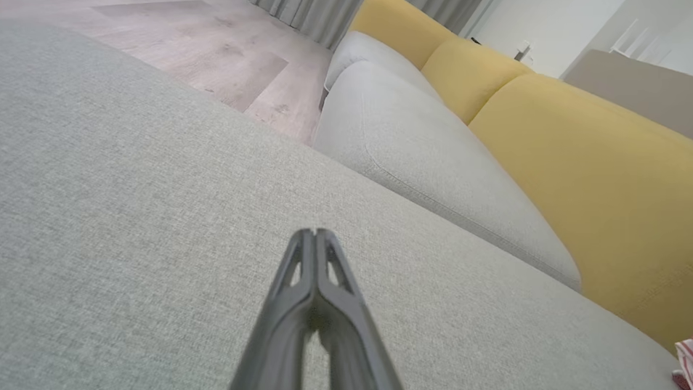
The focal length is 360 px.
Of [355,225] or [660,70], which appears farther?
[660,70]

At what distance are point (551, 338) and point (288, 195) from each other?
26.3 centimetres

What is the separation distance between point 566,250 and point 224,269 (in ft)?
2.661

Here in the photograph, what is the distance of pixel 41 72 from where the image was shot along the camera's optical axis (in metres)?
0.240

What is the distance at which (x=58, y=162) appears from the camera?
179 millimetres

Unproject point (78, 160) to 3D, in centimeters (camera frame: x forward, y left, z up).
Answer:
(18.8, 15.3, 2.0)

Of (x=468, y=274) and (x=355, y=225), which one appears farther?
(x=468, y=274)

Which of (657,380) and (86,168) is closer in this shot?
(86,168)

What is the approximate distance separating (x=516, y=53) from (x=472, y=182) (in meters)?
1.922

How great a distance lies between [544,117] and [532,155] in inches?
6.26

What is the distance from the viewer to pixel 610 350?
0.383 metres

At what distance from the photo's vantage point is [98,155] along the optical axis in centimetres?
19.9

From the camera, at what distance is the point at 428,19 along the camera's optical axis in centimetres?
262.6

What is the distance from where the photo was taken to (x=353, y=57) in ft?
5.493

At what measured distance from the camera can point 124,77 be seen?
0.304 meters

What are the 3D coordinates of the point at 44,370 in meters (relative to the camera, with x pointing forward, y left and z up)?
(0.108, 0.105, -0.061)

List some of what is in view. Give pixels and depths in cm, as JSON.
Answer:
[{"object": "yellow backrest", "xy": [610, 189], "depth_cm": 86.3}]

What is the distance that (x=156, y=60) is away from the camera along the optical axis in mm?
1235
